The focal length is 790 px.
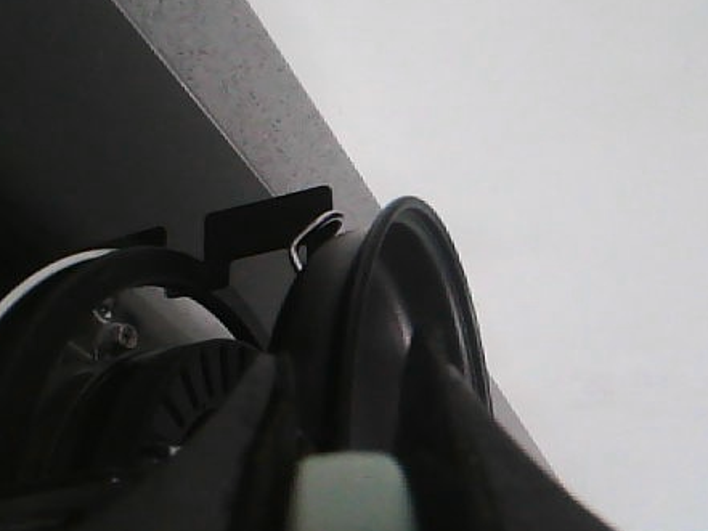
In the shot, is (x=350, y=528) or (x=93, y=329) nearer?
(x=350, y=528)

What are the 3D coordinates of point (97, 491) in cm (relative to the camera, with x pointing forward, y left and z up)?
(14.9, 4.8, -4.2)

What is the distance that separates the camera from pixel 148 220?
0.29 meters

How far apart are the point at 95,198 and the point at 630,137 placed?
12.82 inches

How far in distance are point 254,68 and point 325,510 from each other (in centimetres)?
33.2

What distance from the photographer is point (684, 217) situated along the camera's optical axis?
0.53 m

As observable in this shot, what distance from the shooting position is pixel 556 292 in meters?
0.61

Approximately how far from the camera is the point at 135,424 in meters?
0.20

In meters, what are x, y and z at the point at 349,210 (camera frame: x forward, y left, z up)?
(0.475, 0.003, 0.033)

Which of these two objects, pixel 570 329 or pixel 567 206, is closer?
pixel 567 206

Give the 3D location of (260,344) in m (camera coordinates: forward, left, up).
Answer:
(0.313, 0.037, -0.031)

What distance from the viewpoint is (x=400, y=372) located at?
0.23 meters

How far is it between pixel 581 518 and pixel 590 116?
0.41 meters

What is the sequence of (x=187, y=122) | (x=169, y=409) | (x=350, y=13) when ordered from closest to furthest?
(x=169, y=409) → (x=187, y=122) → (x=350, y=13)

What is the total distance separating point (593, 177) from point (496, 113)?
3.46 inches

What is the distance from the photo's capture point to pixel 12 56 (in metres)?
0.24

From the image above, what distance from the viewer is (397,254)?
0.778ft

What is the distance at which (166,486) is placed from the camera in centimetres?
7.9

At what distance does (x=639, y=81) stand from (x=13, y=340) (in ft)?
1.16

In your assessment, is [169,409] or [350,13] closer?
[169,409]

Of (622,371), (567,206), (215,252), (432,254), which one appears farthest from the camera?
(622,371)

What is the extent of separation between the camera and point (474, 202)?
20.64 inches

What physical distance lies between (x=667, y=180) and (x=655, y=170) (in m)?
0.01
